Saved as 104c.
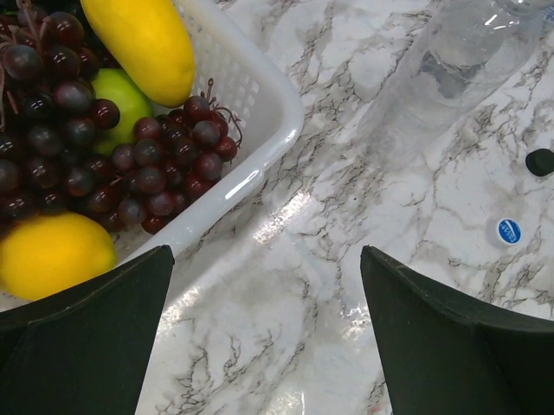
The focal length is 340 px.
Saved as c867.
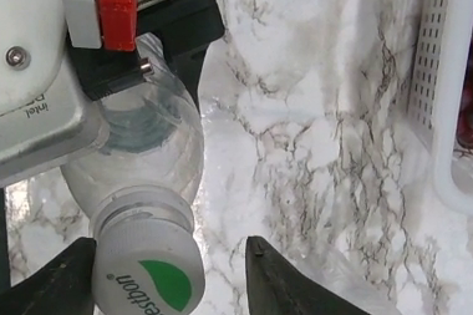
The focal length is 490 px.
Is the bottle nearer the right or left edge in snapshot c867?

left

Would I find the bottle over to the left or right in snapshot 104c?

right

